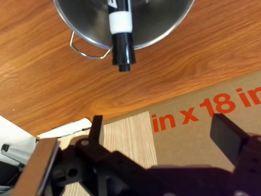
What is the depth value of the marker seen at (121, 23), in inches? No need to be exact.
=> approximately 6in
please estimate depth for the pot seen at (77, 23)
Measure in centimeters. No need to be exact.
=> approximately 15cm
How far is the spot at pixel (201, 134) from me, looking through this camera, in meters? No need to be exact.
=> approximately 0.26m
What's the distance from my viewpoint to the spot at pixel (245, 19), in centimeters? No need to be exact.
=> approximately 22cm
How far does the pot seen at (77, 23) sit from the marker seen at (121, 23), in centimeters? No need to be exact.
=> approximately 3cm
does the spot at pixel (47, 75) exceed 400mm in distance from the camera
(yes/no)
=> no
